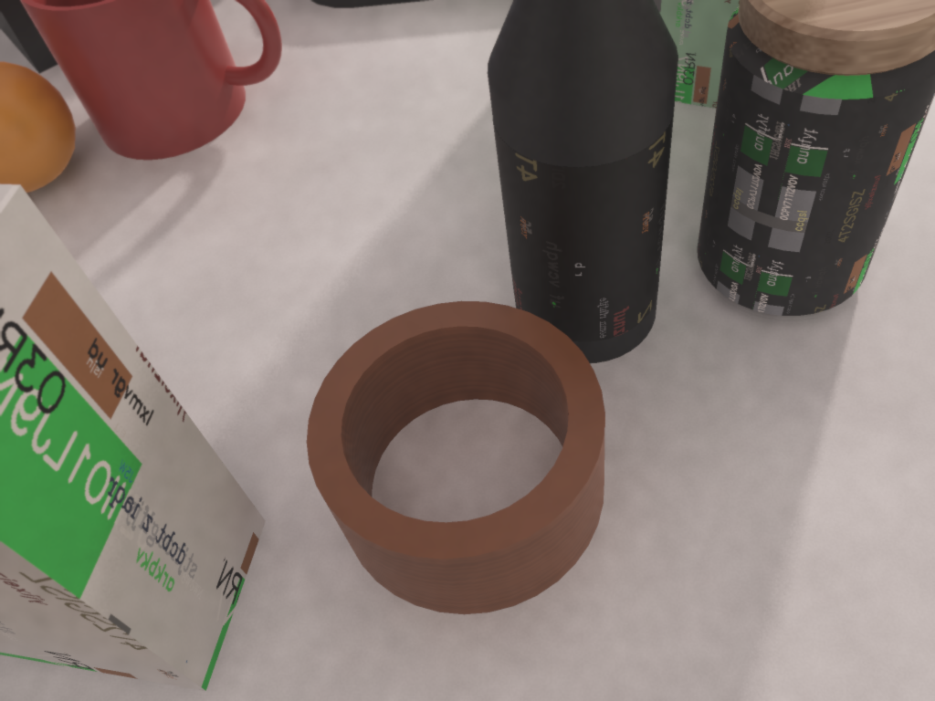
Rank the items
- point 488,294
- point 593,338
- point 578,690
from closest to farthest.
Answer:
point 578,690 → point 593,338 → point 488,294

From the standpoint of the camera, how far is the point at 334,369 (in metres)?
0.297

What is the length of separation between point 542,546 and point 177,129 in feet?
1.025

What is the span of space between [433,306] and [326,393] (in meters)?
0.051

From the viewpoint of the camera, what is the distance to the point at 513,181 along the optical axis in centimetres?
28.1

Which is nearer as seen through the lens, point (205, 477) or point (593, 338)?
point (205, 477)

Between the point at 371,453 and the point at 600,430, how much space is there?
0.094 m

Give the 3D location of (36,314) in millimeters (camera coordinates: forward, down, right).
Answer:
(190, -8, -98)

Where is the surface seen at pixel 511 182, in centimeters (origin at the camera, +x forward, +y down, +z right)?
(28.2, -5.7, 1.5)

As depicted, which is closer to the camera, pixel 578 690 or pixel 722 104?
pixel 578 690

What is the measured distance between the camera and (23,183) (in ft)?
1.411

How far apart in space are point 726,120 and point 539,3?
0.092 meters

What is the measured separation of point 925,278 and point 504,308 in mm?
182

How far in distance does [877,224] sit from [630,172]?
107 mm

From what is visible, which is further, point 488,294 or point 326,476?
point 488,294

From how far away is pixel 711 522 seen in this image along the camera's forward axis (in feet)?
0.972

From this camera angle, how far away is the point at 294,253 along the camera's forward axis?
0.402 metres

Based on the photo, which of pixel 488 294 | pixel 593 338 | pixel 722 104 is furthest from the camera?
pixel 488 294

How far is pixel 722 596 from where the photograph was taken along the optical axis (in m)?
0.280

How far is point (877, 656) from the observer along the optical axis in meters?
0.263

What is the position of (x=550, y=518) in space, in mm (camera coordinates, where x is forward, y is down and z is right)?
(253, 51, 25)

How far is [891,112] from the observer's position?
0.851 feet

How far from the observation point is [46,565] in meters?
0.200
